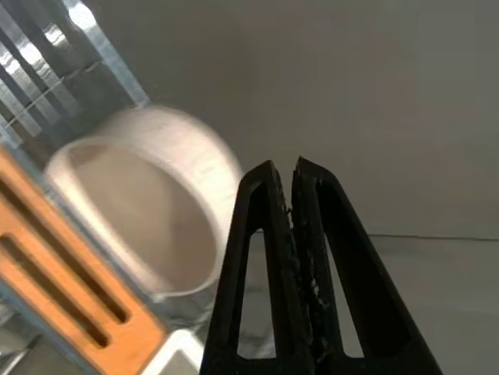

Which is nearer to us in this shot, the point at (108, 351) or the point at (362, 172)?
point at (108, 351)

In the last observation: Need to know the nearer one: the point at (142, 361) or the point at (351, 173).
point at (142, 361)

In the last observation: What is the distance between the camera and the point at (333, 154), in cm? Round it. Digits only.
40

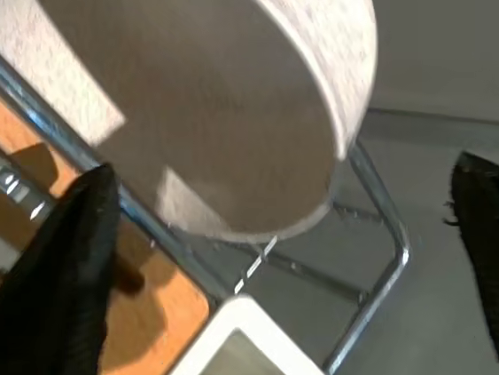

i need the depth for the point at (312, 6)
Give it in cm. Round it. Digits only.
12

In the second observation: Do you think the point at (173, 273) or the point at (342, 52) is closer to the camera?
point at (342, 52)

